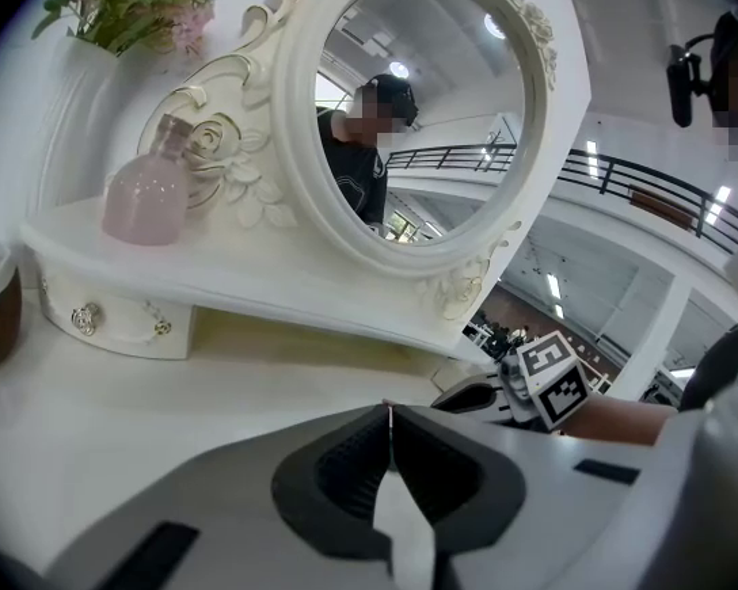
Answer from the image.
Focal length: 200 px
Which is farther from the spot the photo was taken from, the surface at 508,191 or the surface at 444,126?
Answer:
the surface at 444,126
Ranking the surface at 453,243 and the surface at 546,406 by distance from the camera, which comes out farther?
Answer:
the surface at 453,243
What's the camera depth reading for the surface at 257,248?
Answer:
~243 mm
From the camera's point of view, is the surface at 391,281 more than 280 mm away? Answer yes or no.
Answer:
yes
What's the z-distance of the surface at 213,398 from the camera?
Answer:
~149 mm
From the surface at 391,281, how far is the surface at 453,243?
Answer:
~155 mm
